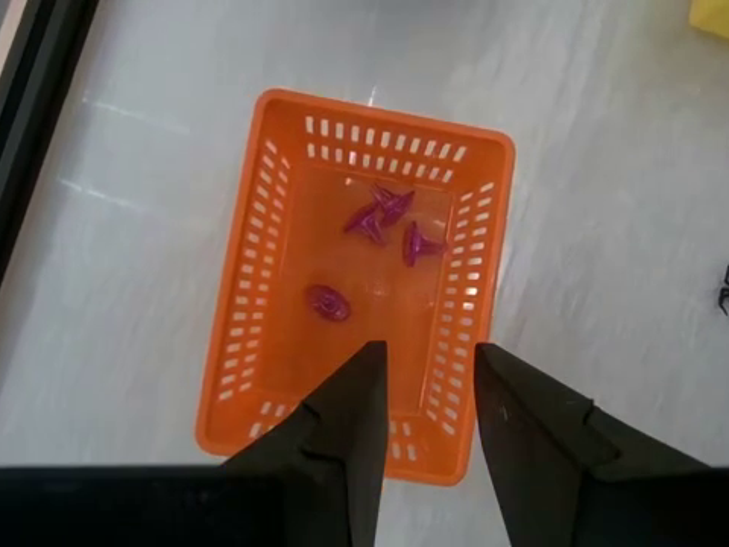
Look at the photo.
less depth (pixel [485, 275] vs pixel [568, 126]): pixel [485, 275]
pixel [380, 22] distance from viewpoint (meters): 0.273
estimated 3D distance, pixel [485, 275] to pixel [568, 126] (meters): 0.121
